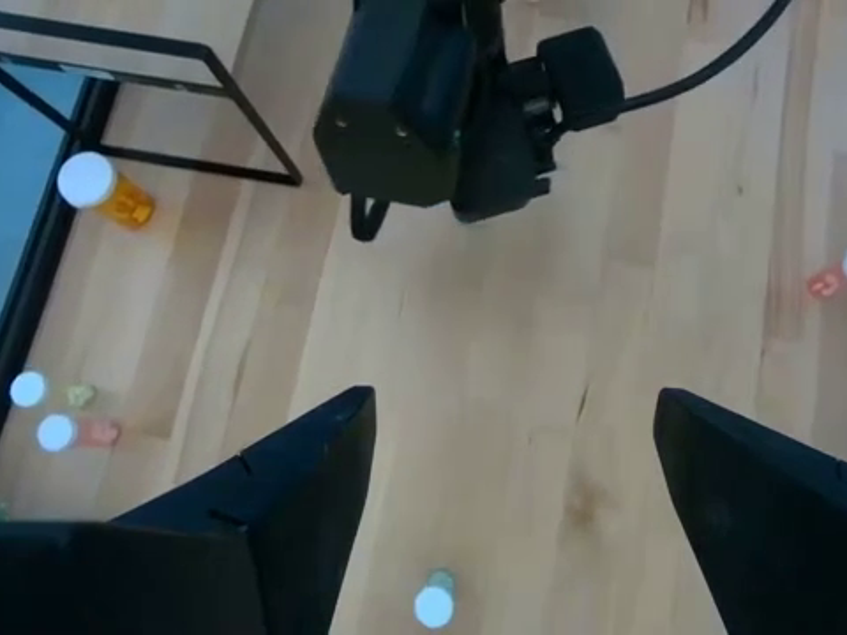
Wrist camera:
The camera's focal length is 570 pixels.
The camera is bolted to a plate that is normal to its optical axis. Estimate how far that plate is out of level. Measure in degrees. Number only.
14
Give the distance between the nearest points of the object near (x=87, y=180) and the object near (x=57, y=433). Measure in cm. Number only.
16.3
